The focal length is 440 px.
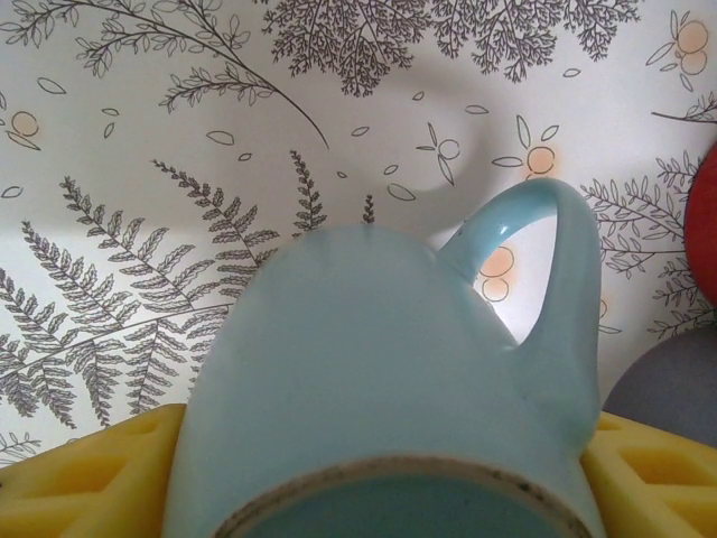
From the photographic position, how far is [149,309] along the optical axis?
0.482ft

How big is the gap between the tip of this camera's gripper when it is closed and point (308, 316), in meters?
0.04

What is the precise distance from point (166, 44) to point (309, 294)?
101 mm

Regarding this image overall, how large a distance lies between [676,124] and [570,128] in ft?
0.12

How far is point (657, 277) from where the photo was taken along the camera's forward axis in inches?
6.20

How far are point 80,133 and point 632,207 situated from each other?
0.604 ft

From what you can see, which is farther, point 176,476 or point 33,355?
point 33,355

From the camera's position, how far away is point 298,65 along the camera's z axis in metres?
0.13

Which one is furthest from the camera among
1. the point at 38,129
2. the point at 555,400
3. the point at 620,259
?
the point at 620,259

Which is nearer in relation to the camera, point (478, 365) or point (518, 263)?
point (478, 365)

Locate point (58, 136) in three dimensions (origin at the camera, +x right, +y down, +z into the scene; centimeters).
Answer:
(-9.4, -4.1, 13.4)

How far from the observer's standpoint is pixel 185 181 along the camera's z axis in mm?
139

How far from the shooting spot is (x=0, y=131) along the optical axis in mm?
132

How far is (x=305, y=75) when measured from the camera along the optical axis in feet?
0.44

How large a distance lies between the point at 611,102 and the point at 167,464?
161 mm

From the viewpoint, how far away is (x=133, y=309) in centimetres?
14.7

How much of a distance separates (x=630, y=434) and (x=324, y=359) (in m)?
0.06

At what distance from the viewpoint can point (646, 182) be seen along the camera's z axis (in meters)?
0.15

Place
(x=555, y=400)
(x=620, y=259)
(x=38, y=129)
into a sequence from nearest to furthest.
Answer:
(x=555, y=400), (x=38, y=129), (x=620, y=259)

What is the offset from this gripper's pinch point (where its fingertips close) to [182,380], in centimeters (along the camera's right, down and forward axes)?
(-6.5, 0.5, 5.9)

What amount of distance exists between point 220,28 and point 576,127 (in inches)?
4.64

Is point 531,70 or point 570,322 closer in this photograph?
point 570,322

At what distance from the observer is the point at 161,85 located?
0.13 meters

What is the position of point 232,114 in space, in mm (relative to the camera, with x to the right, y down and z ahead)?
(-41, -48, 136)

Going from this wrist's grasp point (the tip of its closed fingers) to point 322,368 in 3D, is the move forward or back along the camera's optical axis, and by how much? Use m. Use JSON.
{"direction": "back", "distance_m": 0.033}

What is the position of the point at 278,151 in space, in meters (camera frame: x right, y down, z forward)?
(-0.027, -0.038, 0.139)

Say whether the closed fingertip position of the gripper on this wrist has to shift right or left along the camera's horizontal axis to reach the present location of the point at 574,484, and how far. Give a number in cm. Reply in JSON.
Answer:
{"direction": "right", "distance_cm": 2.9}
